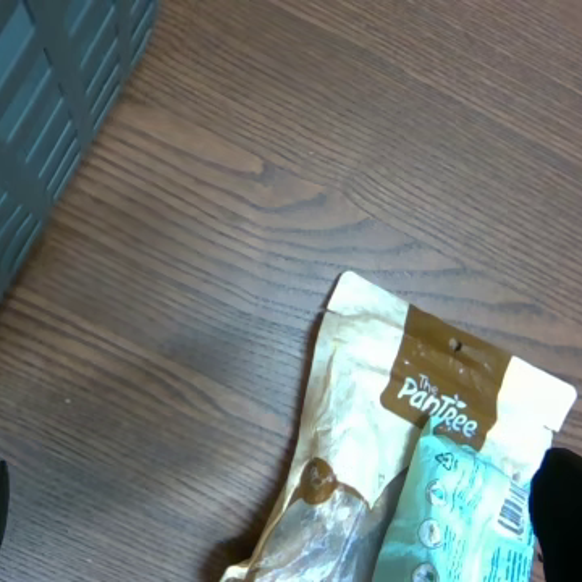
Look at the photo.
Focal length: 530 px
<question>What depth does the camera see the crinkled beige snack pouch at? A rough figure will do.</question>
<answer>281 mm</answer>
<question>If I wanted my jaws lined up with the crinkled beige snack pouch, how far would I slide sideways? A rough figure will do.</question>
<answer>Right by 82 mm</answer>
